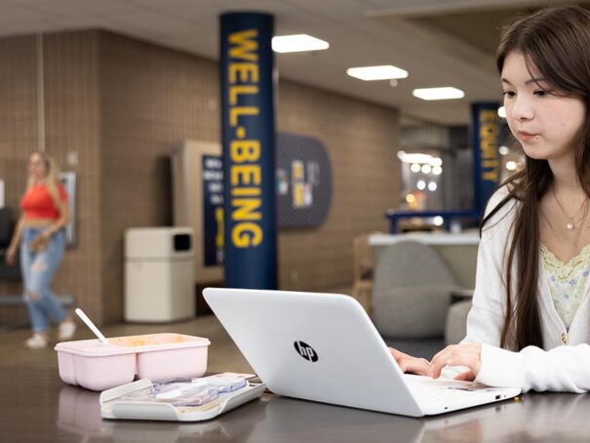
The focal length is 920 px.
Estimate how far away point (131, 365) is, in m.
1.599
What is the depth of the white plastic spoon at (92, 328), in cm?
163.1
